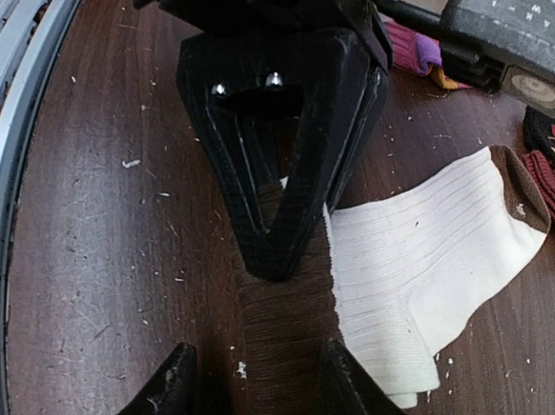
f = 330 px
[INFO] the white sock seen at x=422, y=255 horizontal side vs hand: right
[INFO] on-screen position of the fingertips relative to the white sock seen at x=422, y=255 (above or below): below
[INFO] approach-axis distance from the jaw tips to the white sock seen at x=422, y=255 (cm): 6
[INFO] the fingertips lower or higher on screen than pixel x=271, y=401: higher
